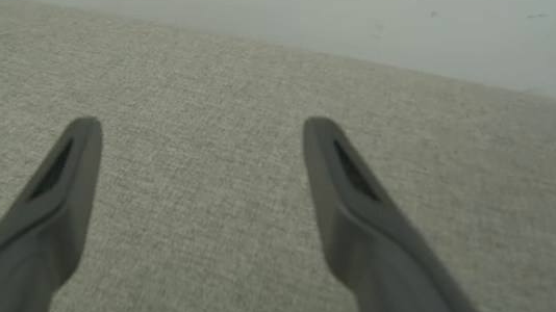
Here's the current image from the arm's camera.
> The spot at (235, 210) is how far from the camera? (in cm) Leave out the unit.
18.9
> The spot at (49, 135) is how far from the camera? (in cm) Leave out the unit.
21.2
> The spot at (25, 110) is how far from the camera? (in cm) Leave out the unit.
22.4
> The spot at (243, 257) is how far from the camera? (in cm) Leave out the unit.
17.4
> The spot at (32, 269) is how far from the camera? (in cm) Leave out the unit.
7.3
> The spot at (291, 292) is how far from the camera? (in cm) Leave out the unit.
16.6
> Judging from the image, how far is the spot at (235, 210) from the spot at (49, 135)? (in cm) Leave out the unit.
9.2
